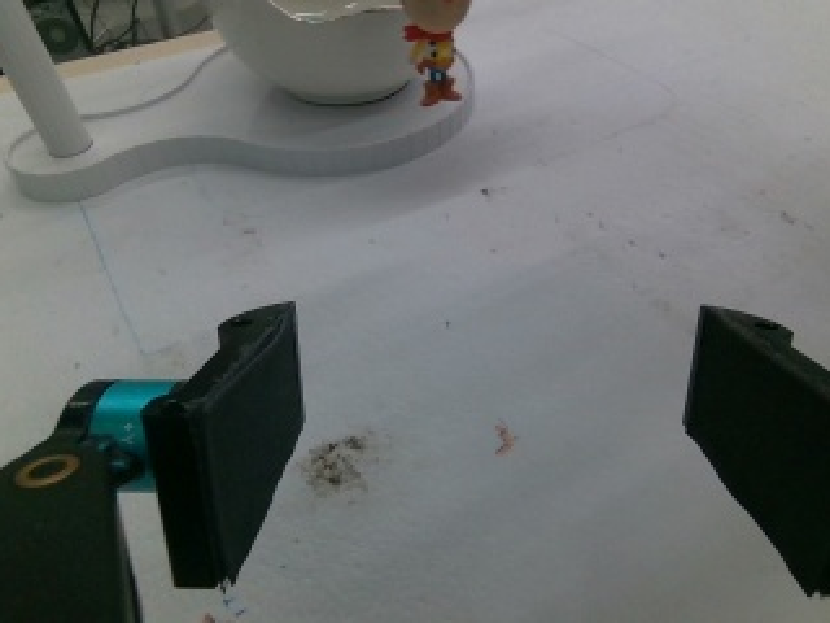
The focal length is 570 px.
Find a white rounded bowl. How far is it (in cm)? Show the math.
Position in the image: (315, 50)
Opposite edges: (234, 51), (408, 51)
Apparent size = 408 − 234 = 174 px
Actual size ≈ 9.1 cm
Depth = focal length × actual size ÷ apparent size = 570 × 9.1 ÷ 174 = 29.8 cm
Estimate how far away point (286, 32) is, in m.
0.266
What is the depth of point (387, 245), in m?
0.260
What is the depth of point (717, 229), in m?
0.272
